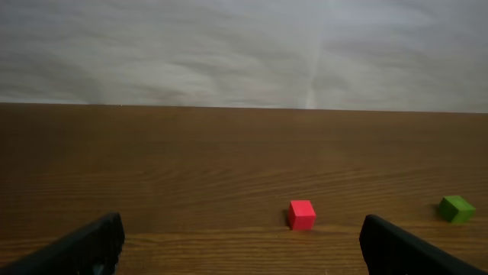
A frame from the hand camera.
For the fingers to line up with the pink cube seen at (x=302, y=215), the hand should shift 73 mm right.
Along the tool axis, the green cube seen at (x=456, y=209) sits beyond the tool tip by 193 mm.
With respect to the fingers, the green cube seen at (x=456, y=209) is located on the right.
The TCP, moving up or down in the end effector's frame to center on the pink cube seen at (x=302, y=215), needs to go 147 mm down.
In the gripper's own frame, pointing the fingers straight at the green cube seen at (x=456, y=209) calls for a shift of 291 mm right and 161 mm down.
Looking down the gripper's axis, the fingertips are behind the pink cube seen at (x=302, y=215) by 162 mm.
